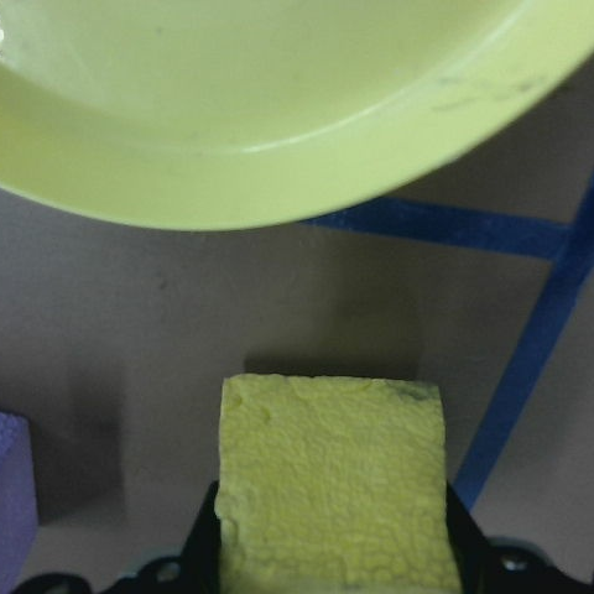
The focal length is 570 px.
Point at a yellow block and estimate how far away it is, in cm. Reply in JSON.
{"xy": [329, 482], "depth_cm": 13.1}
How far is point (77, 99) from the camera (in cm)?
12.5
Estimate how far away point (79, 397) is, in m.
0.182
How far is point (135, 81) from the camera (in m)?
0.123
